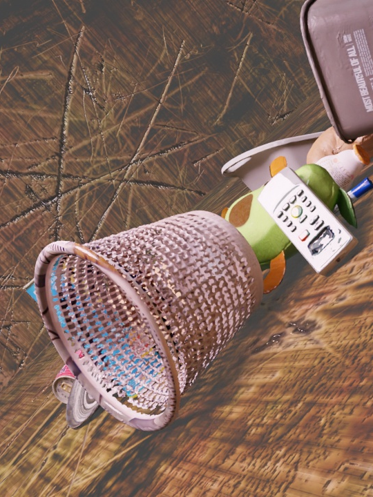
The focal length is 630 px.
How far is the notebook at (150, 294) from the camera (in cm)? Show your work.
Edge pixels: (114, 254), (199, 360)
Real size parallel to the image plane ~ 20.4 cm
Size in pixels = sqrt((199 - 114)**2 + (360 - 254)**2) = 136 px
Depth = focal length * real size / size in pixels = 630 * 20.4 / 136 = 94.5 cm
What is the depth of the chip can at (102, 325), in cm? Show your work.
Edge pixels: (59, 242), (154, 409)
Real size parallel to the image plane ~ 26.2 cm
Size in pixels = sqrt((154 - 59)**2 + (409 - 242)**2) = 192 px
Depth = focal length * real size / size in pixels = 630 * 26.2 / 192 = 86.0 cm
